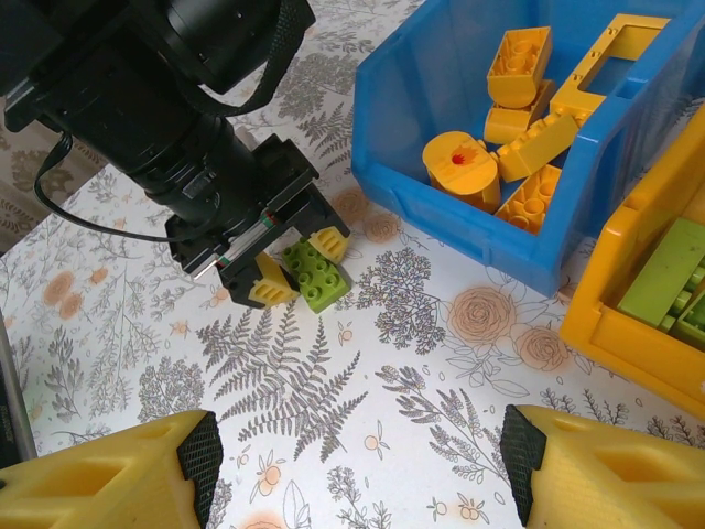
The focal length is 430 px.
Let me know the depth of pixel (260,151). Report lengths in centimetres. 27.2
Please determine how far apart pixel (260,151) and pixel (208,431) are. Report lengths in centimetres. 21.4
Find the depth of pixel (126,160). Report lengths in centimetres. 20.4
